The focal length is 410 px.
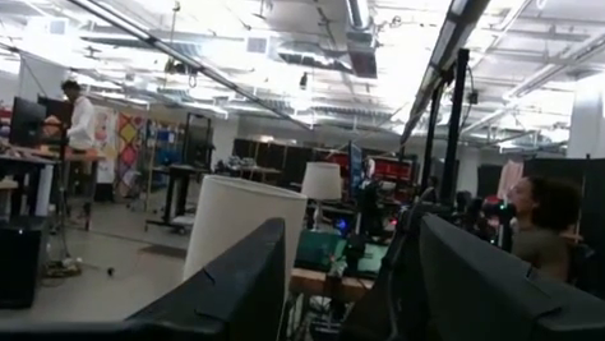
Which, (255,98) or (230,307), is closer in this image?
(230,307)

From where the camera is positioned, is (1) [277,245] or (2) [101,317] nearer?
(1) [277,245]

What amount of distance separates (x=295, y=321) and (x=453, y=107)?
5.735 feet

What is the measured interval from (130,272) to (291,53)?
3212mm

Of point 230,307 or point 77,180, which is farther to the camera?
point 77,180

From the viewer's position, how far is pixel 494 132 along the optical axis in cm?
533.3

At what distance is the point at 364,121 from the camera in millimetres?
5599

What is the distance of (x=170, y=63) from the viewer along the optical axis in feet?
19.07

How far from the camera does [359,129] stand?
563.3 centimetres

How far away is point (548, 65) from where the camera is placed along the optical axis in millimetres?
4407

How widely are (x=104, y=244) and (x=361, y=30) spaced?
3884 mm

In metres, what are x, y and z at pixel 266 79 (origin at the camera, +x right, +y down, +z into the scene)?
(-0.502, -1.263, 5.782)

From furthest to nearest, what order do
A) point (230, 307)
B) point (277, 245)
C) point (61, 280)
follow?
point (61, 280) > point (277, 245) > point (230, 307)

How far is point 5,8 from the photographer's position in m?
5.31

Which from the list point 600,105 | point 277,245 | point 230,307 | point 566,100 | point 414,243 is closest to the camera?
point 230,307

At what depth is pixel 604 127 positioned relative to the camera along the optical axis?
13.870 ft

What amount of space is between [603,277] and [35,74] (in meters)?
6.42

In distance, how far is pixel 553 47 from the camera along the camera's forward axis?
4212mm

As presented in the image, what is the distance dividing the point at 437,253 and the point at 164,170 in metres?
6.33

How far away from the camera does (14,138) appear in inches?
161.42

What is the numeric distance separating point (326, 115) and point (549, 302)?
568.9 centimetres

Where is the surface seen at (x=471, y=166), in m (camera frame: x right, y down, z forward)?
(2.275, -0.052, 5.464)

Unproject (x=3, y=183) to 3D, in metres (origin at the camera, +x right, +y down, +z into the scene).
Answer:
(-2.464, 0.105, 3.478)
